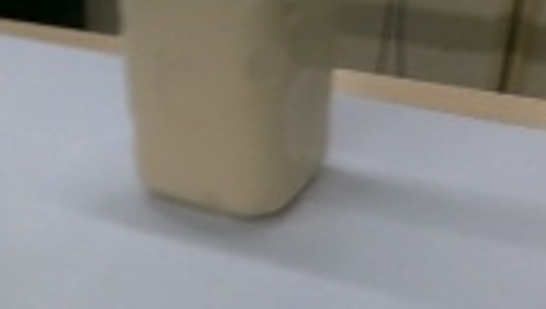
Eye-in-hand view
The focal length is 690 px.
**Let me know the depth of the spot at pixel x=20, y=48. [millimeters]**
557 mm

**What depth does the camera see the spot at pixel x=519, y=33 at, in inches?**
59.1 in

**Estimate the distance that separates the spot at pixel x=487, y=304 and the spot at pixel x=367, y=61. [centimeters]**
140.6 cm

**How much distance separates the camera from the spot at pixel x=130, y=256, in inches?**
11.5 in

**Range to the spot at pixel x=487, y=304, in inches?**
10.7 in

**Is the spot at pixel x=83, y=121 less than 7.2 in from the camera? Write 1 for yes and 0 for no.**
0

